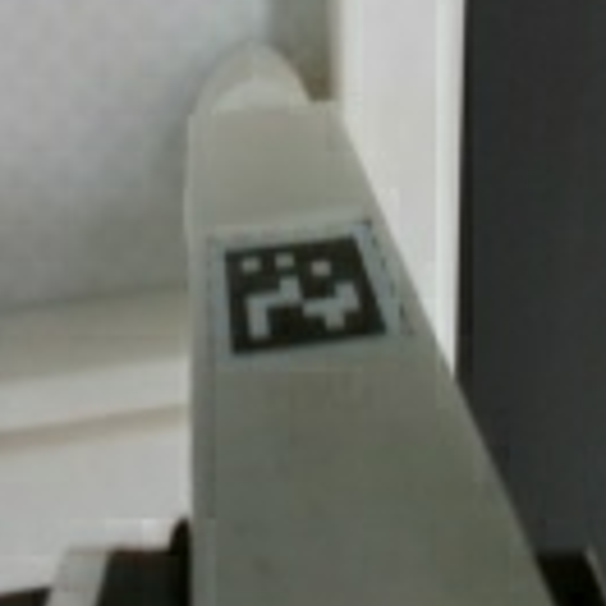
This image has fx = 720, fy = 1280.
Camera distance of the surface at (502, 153) (m)? Answer in a sentence.
The photo places the surface at (502, 153) at a depth of 0.195 meters.
For the surface at (525, 484) and the surface at (140, 208), whose distance to the camera is larger? Answer in a sentence.
In this photo, of the surface at (525, 484) and the surface at (140, 208), the more distant one is the surface at (525, 484).
How far back from the lens is the surface at (176, 112) (m)? Answer in a sentence.
The camera sees the surface at (176, 112) at a depth of 0.181 meters.
